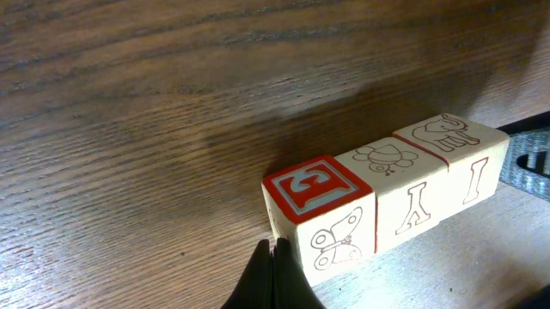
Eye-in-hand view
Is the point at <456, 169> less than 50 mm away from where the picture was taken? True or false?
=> false
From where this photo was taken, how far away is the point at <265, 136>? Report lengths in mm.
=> roughly 101 mm
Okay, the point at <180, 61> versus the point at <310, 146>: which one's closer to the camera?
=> the point at <180, 61>
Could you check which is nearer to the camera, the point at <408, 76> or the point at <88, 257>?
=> the point at <88, 257>
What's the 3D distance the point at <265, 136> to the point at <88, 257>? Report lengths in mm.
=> roughly 74 mm
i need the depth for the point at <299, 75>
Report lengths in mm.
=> roughly 97 mm
